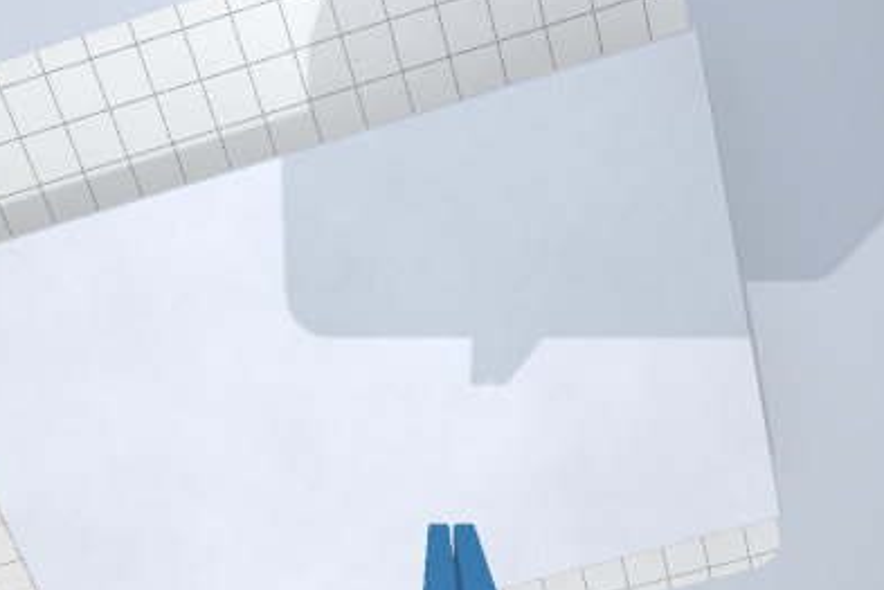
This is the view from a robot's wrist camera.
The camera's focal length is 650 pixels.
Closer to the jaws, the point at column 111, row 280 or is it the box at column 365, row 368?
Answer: Of the box at column 365, row 368 and the point at column 111, row 280, the fingertips are closer to the box at column 365, row 368.
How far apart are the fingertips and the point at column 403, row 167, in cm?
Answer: The point at column 403, row 167 lies roughly 9.2 cm from the fingertips.
